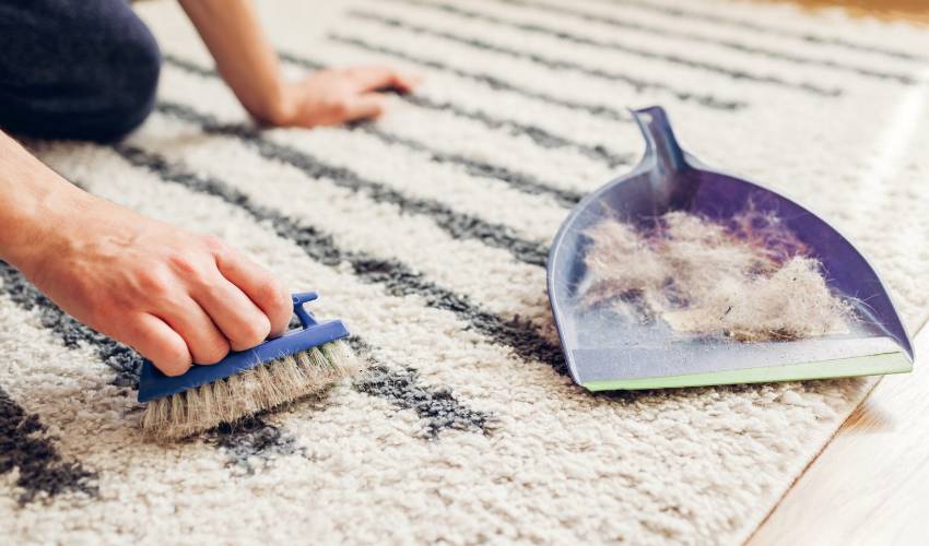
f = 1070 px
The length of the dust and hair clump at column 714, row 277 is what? It measures roughly 17.6 cm.
